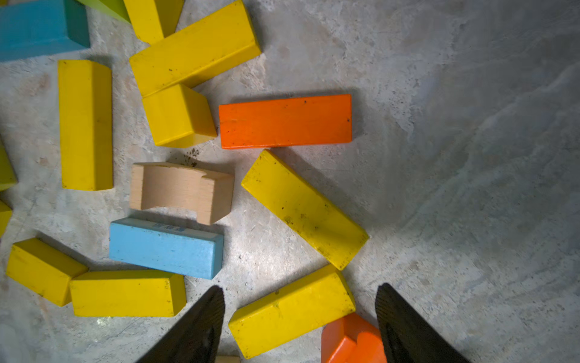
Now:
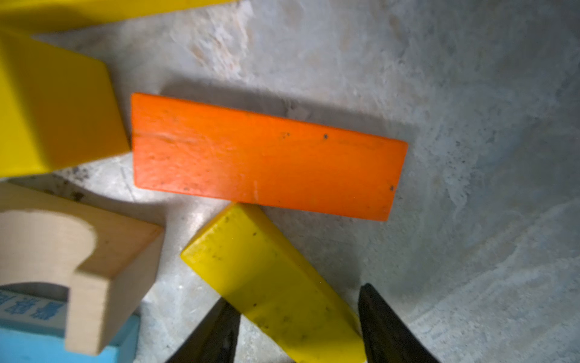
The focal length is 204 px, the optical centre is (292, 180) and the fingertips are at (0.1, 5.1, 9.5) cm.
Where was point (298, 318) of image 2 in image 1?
[309, 214]
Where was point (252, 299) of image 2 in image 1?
[280, 204]
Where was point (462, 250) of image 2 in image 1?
[424, 163]
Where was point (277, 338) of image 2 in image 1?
[300, 231]
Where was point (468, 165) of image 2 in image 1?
[406, 104]
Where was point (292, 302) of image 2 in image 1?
[304, 203]
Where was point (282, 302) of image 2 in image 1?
[297, 204]
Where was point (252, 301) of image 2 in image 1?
[281, 205]
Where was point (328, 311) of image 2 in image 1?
[326, 206]
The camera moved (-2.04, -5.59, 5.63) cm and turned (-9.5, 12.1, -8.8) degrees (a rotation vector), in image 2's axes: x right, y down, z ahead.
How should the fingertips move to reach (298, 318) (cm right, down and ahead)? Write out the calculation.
Match in image 1: (309, 214)
Lens distortion: small
Corrected for the turn = (309, 214) rotated by (9.5, -12.1, 8.8) degrees = (263, 179)
Shift in y = 179 - 318 = -139 px
Pixels from centre = 179 - 180 = -1 px
Depth = (focal length · move down - pixels from centre · move ahead) / shift = (204 · (-5.59) - (-1) · 5.63) / (-139) = (-1140.36 - (-5.63)) / (-139) = -1134.73 / (-139) = 8.2 cm
Right of the camera ≈ 0.2 cm
Down from the camera ≈ 5.1 cm
Offset = (right, down, depth) - fingertips = (0.2, 5.1, 8.2) - (0.1, 5.1, 9.5) = (0.1, 0.0, -1.3) cm
Between the fingers? yes
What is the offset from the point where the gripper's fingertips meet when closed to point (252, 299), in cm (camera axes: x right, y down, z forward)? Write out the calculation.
Match in image 1: (280, 204)
Lens distortion: small
Corrected for the turn = (280, 204) rotated by (9.5, -12.1, 8.8) degrees = (235, 165)
Shift in y = 165 - 299 = -134 px
Pixels from centre = 165 - 180 = -15 px
Depth = (focal length · move down - pixels from centre · move ahead) / shift = (204 · (-5.59) - (-15) · 5.63) / (-134) = (-1140.36 - (-84.45)) / (-134) = -1055.91 / (-134) = 7.9 cm
Right of the camera ≈ -1.6 cm
Down from the camera ≈ 4.3 cm
Offset = (right, down, depth) - fingertips = (-1.6, 4.3, 7.9) - (0.1, 5.1, 9.5) = (-1.7, -0.8, -1.6) cm
Between the fingers? maybe
